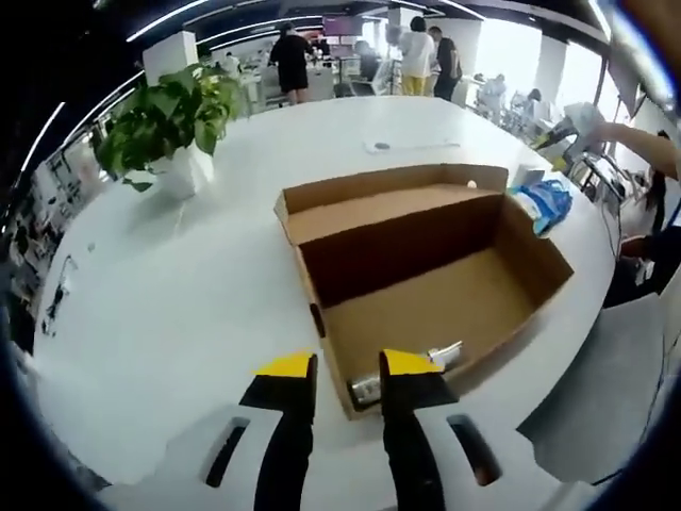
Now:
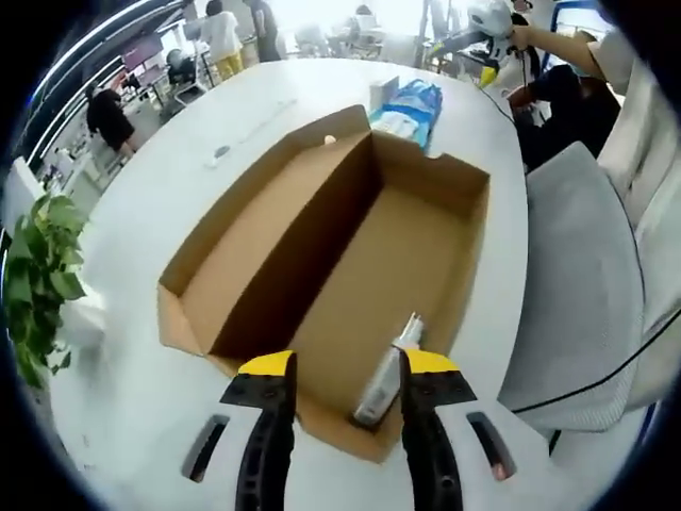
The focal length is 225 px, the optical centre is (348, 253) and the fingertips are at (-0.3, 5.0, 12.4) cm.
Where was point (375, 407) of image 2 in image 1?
[373, 389]
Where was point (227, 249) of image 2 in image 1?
[346, 208]
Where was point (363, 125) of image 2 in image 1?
[501, 185]
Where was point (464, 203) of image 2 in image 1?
[539, 286]
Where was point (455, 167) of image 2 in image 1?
[550, 252]
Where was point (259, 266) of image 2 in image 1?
[363, 224]
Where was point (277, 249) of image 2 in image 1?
[385, 223]
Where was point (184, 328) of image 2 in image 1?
[285, 225]
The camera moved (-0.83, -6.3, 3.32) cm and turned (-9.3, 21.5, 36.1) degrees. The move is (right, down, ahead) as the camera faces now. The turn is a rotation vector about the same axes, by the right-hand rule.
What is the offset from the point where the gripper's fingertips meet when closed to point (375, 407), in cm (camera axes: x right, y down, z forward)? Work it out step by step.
Match in image 1: (373, 389)
Lens distortion: too large to triangulate
Estimated depth ~ 16.4 cm
Right of the camera ~ 2.3 cm
Down from the camera ~ 13.6 cm
Offset = (right, down, depth) - fingertips = (2.3, 13.6, 16.4) - (-0.3, 5.0, 12.4) = (2.6, 8.6, 4.0) cm
Would closing now pinch that exact spot? no
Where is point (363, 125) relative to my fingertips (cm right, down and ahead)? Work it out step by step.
Match in image 1: (501, 185)
Lens distortion: too large to triangulate
Estimated depth ~ 24.8 cm
Right of the camera ~ 1.8 cm
Down from the camera ~ -16.0 cm
Offset = (right, down, depth) - fingertips = (1.8, -16.0, 24.8) - (-0.3, 5.0, 12.4) = (2.1, -21.0, 12.4) cm
Would closing now pinch that exact spot? no
